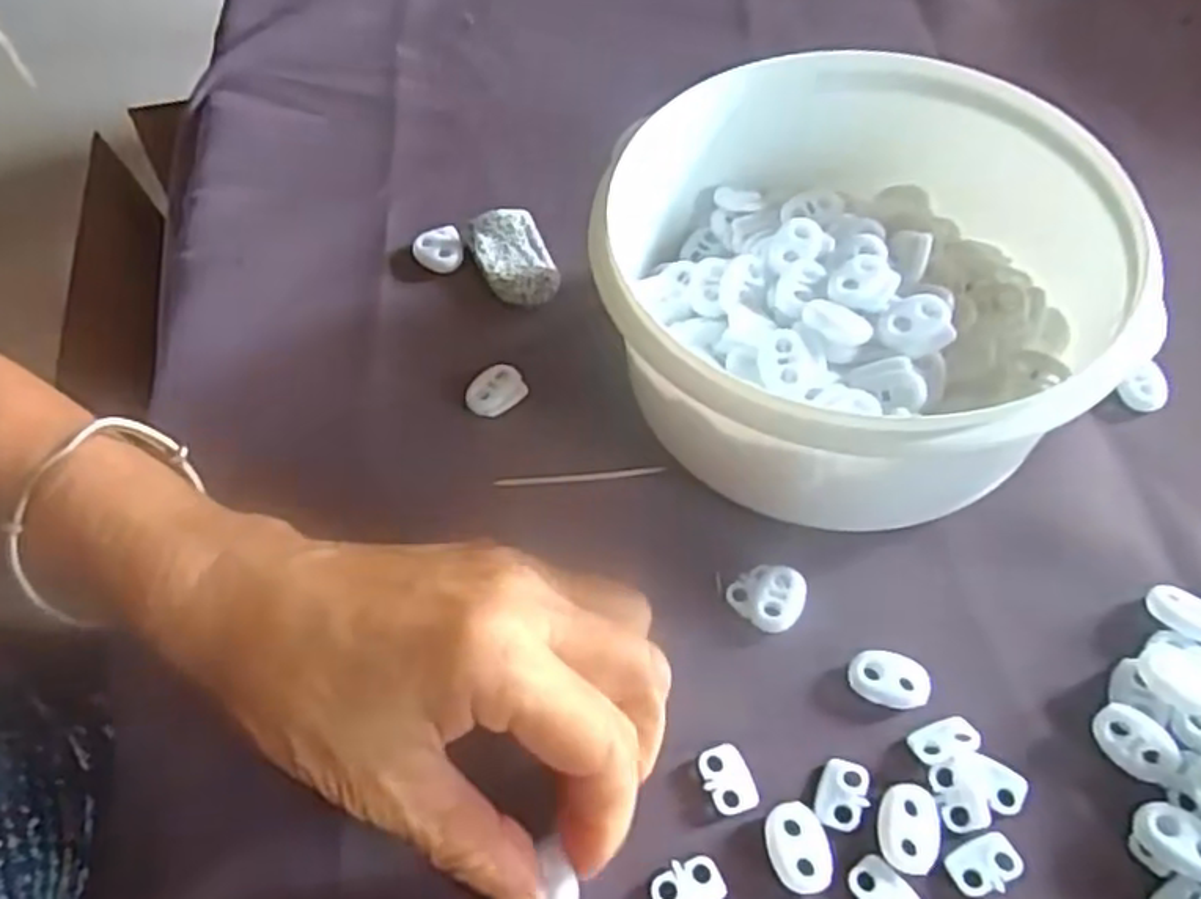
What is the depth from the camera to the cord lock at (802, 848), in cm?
24.8
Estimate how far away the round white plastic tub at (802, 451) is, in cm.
30.8
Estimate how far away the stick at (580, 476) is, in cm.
31.9
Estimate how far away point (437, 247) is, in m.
0.376
